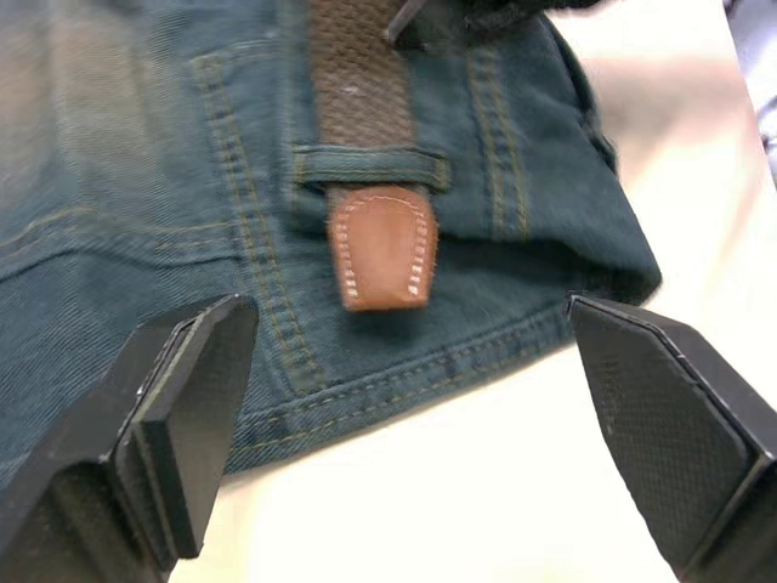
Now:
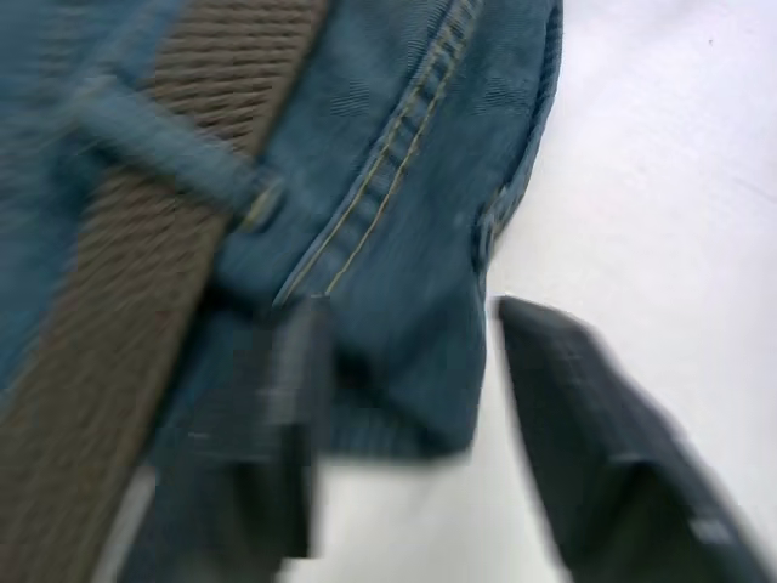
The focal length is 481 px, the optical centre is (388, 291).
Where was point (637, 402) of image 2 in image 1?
on the gripper
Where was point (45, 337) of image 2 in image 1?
out of view
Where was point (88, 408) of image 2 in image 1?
out of view
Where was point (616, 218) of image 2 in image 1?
out of view
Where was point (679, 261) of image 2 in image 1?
out of view
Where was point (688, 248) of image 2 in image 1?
out of view
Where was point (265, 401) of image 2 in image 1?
on the gripper
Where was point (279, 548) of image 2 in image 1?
on the gripper
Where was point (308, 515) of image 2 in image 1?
on the gripper
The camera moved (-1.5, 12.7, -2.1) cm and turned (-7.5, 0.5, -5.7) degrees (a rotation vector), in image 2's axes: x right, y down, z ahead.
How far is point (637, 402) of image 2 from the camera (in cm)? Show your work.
Match in image 1: it moves with the camera, so can't triangulate
Estimated depth: about 6.5 cm
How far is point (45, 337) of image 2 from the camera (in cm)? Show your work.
Match in image 1: out of view, so can't triangulate
Estimated depth: about 12.5 cm
